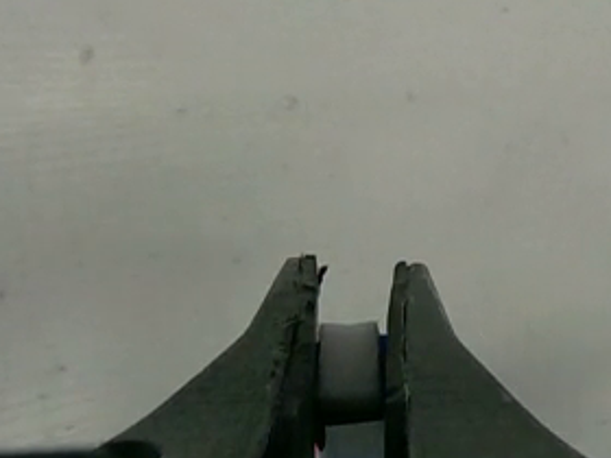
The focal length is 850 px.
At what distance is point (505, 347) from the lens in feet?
1.248

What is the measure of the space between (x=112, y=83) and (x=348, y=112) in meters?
0.092

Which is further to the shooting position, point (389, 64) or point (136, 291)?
point (389, 64)

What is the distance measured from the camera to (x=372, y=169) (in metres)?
0.326

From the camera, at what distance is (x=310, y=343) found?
114 mm

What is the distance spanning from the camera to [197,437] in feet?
0.277

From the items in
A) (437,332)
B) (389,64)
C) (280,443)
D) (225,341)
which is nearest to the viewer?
(280,443)

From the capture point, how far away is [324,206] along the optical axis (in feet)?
1.029

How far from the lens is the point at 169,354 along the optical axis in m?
0.280

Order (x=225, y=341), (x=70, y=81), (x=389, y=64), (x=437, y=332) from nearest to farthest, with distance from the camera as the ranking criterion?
(x=437, y=332) < (x=70, y=81) < (x=225, y=341) < (x=389, y=64)

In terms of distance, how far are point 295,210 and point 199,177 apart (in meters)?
0.040

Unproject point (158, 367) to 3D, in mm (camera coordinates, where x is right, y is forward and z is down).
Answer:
(-45, 278, 42)

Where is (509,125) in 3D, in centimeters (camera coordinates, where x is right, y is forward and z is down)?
(9.2, 37.6, -4.7)

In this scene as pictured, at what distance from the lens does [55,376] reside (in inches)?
10.17

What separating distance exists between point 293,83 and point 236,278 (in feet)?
0.231

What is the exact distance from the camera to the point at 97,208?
26.2cm

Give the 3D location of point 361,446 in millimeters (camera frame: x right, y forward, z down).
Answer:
(8, 121, 30)

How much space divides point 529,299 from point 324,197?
0.427 feet

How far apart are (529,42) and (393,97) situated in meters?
0.092

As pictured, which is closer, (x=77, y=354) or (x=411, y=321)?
(x=411, y=321)

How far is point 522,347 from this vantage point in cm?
38.8

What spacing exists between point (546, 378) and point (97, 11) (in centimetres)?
26.4

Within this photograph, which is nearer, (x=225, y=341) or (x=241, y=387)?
(x=241, y=387)
